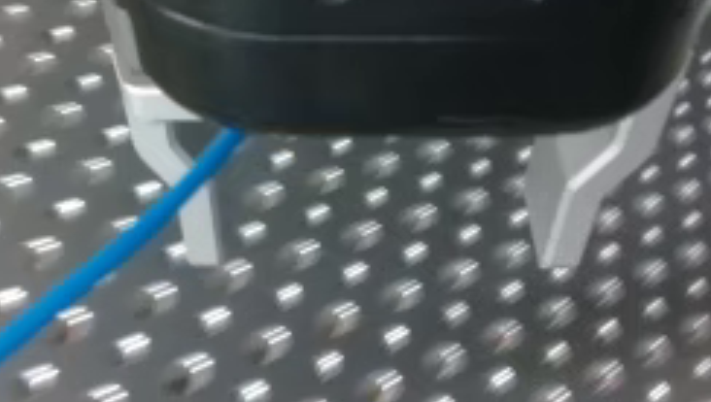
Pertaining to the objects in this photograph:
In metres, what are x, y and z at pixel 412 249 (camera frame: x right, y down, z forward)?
(0.015, 0.013, 0.235)

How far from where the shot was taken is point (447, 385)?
0.209m

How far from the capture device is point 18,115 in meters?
0.220

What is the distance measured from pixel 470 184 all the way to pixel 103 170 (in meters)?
0.104

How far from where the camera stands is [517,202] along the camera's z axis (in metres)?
0.260

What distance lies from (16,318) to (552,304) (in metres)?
0.135

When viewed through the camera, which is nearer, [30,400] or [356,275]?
[30,400]

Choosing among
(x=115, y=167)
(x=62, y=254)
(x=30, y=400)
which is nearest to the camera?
(x=30, y=400)

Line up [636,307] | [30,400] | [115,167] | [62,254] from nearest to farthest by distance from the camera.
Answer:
1. [30,400]
2. [62,254]
3. [115,167]
4. [636,307]

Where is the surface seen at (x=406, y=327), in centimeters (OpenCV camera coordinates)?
(1.2, 3.1, 21.7)

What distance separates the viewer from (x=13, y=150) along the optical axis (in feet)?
0.697

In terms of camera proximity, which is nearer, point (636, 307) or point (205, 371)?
point (205, 371)

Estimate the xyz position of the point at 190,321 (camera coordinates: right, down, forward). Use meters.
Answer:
(-0.037, 0.027, 0.197)

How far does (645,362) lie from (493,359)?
45 mm

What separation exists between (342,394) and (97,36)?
124 millimetres

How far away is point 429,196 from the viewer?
0.817ft

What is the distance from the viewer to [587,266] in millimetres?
252

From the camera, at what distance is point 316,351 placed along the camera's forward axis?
20.3cm

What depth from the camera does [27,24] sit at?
0.793ft

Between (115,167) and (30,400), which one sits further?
(115,167)

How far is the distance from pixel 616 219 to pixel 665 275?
2.1cm

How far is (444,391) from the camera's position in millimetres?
208
